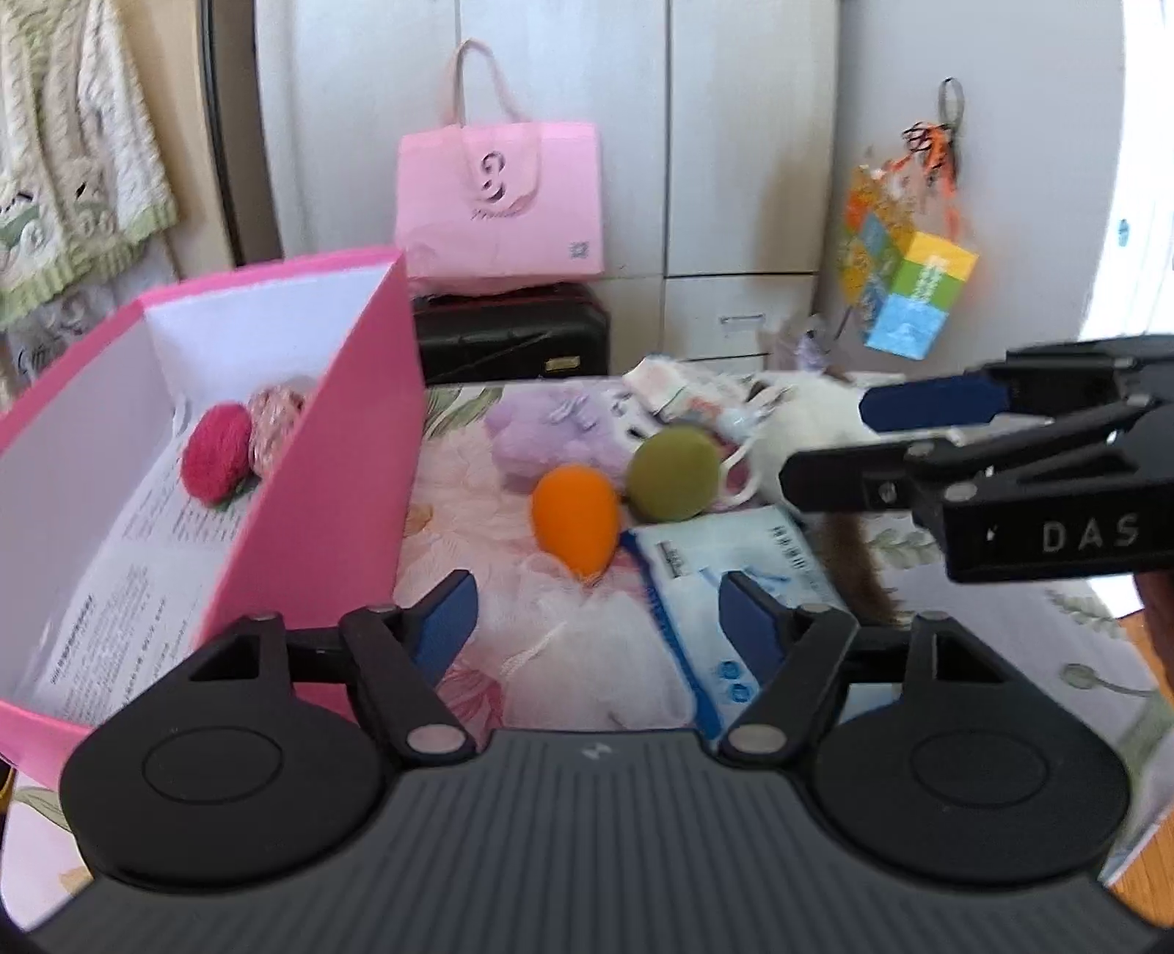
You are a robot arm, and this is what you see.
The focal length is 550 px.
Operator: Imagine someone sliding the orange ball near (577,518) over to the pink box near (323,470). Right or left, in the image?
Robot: left
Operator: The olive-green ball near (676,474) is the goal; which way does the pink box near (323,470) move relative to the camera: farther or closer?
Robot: farther
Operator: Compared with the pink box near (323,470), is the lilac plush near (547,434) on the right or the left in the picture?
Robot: right
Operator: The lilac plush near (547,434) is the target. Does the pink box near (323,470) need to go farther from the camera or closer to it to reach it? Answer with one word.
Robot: farther
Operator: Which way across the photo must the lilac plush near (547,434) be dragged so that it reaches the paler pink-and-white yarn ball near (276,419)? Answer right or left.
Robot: left
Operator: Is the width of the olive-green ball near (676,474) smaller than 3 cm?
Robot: no
